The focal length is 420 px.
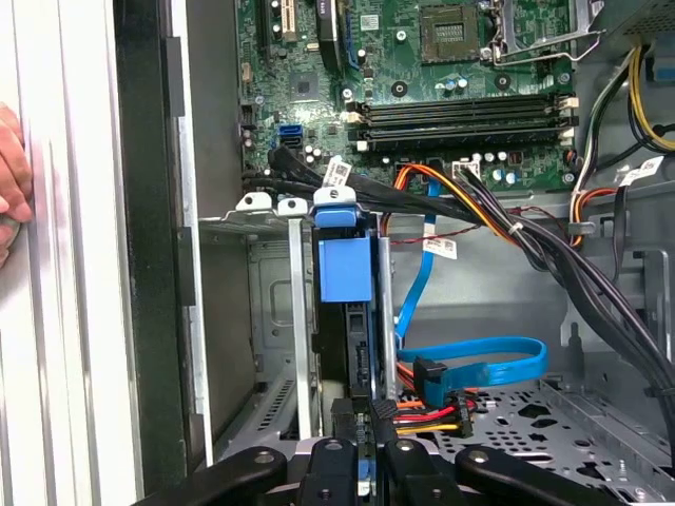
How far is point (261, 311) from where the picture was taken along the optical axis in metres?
0.335

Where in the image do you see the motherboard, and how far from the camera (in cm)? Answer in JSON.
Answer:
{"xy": [422, 63], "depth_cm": 30.8}

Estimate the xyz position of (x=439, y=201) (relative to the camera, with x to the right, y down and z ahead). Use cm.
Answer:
(6.5, -3.5, 26.0)

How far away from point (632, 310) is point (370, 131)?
0.196 m

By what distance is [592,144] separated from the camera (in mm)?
298

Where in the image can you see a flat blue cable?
(475, 368)

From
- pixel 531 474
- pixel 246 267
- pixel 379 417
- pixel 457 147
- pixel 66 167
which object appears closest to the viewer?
pixel 531 474

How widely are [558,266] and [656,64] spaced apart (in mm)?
194

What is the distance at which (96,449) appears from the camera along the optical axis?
0.354 m

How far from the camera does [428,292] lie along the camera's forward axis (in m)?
0.330

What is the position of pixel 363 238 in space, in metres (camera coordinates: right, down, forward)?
(0.012, -0.008, 0.175)

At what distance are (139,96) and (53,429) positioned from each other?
1.081 feet

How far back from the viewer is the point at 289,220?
17.9cm

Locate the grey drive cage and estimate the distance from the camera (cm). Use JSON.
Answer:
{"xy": [269, 317], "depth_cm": 33.5}

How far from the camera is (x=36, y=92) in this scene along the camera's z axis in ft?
1.149

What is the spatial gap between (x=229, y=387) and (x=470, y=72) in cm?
27.7

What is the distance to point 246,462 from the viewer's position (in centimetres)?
10.4

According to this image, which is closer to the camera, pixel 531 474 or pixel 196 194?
pixel 531 474

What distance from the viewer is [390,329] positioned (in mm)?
186

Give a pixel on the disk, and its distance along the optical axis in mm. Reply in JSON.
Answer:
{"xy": [345, 269], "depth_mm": 175}

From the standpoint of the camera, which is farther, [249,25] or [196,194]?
[249,25]
